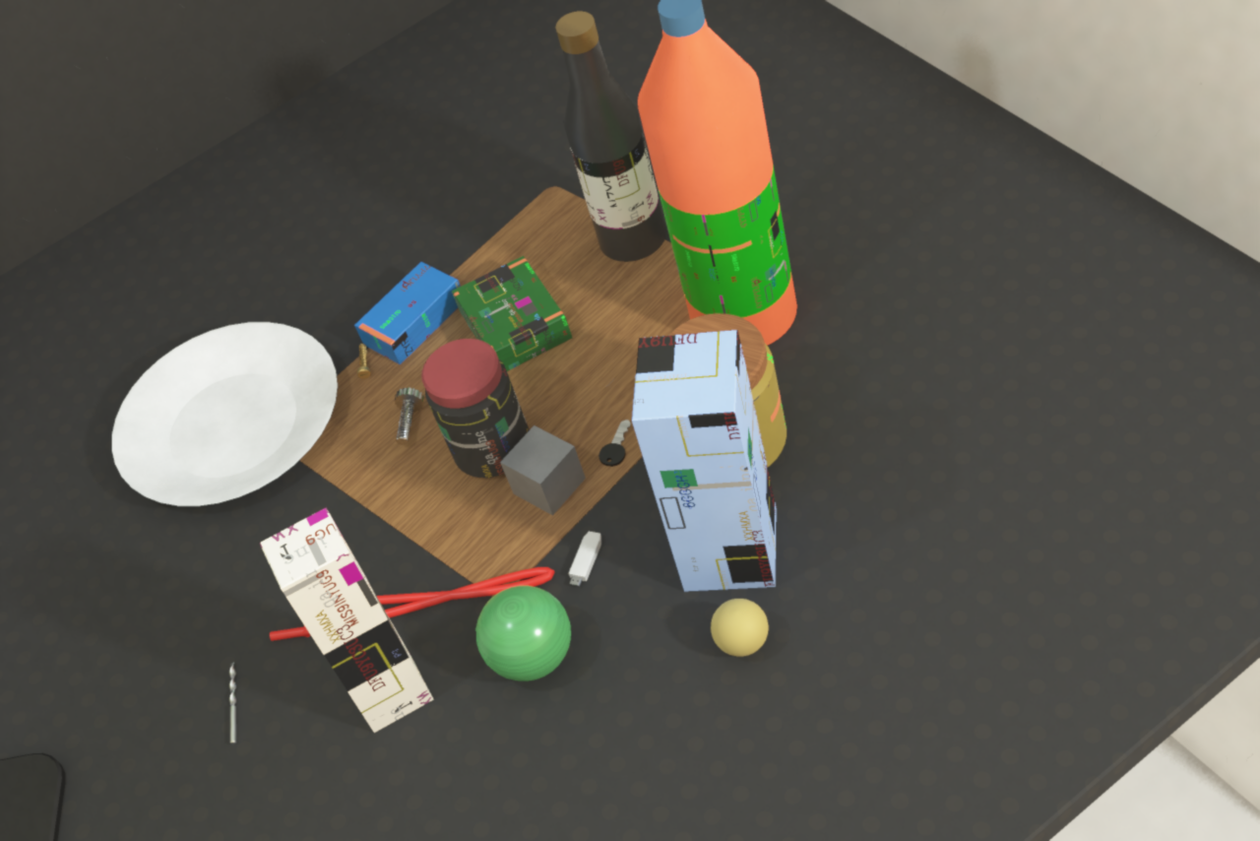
straight-line distance the bolt near (408,407) to the point at (604,219) (cm)	23
the box near (409,313) depth value (cm)	139
depth of the bolt near (408,407) (cm)	134
the point at (729,478) depth from viewpoint (cm)	109
the jar near (473,405) observed depth (cm)	123
the bottle near (608,148) depth (cm)	132
depth at the point at (160,420) (cm)	140
